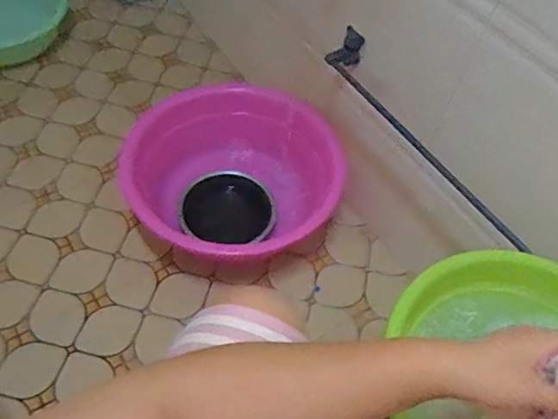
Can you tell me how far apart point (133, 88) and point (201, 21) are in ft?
0.898

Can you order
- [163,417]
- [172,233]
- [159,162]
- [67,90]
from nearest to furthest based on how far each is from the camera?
[163,417] < [172,233] < [159,162] < [67,90]

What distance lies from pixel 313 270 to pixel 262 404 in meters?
0.675

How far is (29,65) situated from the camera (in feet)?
4.260

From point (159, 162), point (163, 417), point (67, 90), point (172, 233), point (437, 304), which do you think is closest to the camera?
point (163, 417)

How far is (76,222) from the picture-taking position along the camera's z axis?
42.77 inches

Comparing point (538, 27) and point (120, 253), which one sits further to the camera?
point (120, 253)

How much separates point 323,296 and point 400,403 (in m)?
0.634

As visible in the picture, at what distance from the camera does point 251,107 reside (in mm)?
1138

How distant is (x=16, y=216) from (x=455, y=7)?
977 millimetres

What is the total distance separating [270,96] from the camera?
3.719ft

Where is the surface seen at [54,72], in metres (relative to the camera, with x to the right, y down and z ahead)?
(-0.587, -0.357, 1.308)

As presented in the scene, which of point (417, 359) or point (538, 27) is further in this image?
point (538, 27)

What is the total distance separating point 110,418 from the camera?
34.4 cm

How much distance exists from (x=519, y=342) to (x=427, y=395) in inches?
3.27

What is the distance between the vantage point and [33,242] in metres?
1.043

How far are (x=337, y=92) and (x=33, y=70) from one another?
802 mm

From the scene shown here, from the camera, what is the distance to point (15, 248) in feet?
3.377

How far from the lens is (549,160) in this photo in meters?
0.761

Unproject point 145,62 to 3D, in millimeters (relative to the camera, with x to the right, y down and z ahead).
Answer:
(-356, -391, 1330)

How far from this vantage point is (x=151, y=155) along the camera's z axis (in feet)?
3.610

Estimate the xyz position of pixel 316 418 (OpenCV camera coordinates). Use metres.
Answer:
(0.029, 0.162, 0.387)

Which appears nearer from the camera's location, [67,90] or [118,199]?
[118,199]
